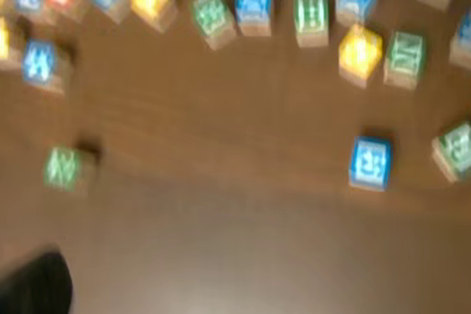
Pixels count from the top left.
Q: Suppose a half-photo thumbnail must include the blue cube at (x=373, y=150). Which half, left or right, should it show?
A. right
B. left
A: A. right
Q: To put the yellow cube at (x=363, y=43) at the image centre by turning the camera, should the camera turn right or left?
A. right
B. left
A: A. right
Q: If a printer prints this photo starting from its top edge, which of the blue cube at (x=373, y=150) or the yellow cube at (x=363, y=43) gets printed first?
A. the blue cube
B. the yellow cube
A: B. the yellow cube
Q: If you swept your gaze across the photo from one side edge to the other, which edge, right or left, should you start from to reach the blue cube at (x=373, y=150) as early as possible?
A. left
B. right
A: B. right
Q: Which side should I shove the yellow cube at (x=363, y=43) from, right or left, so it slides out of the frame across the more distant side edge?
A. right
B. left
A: A. right
